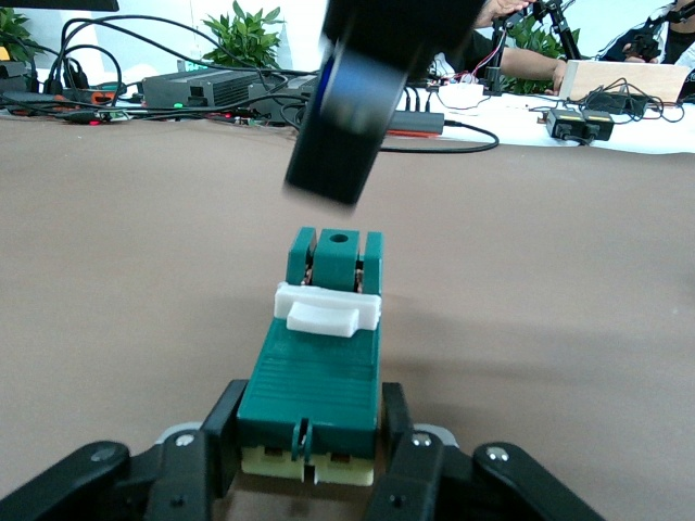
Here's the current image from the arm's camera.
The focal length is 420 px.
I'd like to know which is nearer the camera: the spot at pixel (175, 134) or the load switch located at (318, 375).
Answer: the load switch located at (318, 375)
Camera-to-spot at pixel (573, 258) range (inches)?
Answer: Around 11.4 inches.
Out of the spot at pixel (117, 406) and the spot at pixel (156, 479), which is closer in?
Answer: The spot at pixel (156, 479) is in front.
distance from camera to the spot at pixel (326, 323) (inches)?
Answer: That's 5.6 inches.
